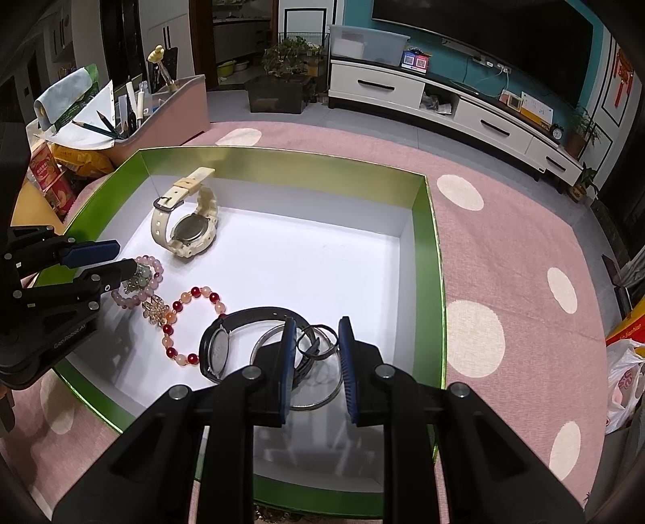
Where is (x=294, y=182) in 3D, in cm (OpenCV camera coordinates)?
(-2.0, -6.5, 19.6)

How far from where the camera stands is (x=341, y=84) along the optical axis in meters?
1.305

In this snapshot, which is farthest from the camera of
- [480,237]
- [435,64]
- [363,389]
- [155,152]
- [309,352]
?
[435,64]

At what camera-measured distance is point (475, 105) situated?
109.2 centimetres

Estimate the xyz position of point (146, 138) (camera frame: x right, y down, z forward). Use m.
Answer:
(-0.242, -0.173, 0.254)

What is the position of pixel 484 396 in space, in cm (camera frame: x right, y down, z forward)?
(12.8, 10.4, 13.9)

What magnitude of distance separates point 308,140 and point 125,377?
352 millimetres

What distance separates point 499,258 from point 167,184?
36.7 cm

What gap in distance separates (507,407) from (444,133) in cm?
173.6

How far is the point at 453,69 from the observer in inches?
45.70

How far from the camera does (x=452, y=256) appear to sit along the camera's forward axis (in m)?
0.217

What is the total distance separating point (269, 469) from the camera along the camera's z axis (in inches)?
4.36

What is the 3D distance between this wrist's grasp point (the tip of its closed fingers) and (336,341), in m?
0.042

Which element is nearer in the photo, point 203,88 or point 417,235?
point 417,235

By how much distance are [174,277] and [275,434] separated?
148 millimetres

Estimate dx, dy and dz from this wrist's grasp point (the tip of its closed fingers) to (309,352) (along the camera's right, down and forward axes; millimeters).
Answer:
(-7, 18, 13)

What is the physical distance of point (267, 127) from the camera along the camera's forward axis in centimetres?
34.4

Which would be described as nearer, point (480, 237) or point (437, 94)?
point (480, 237)

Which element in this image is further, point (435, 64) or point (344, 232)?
point (435, 64)

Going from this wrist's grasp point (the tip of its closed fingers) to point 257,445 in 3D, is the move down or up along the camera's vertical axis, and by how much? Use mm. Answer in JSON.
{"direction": "down", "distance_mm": 78}

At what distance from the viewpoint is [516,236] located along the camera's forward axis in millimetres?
243

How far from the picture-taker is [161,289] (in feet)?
0.590

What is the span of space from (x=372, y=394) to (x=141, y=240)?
0.252m

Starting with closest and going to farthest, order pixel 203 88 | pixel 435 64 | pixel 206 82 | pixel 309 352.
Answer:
pixel 309 352 < pixel 203 88 < pixel 435 64 < pixel 206 82

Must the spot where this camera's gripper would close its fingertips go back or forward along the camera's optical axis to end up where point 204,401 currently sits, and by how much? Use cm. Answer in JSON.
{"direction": "back", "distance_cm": 6.2}

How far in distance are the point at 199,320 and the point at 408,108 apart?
166.6 centimetres

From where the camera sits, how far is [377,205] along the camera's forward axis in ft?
0.651
